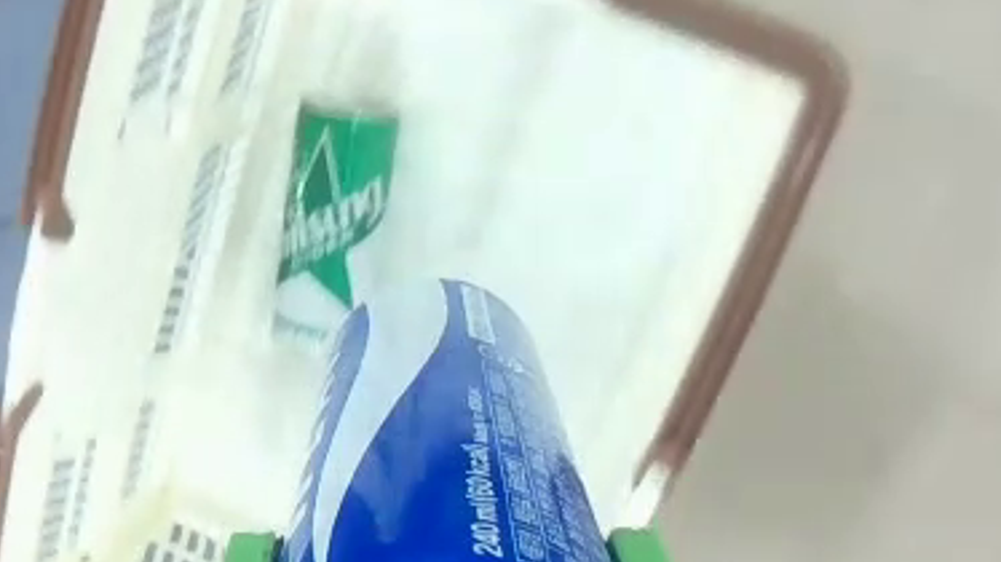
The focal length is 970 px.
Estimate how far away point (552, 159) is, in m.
0.480
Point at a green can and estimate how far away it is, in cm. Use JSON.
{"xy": [346, 148], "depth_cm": 45.9}
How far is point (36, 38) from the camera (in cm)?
150.8
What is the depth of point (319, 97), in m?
0.503
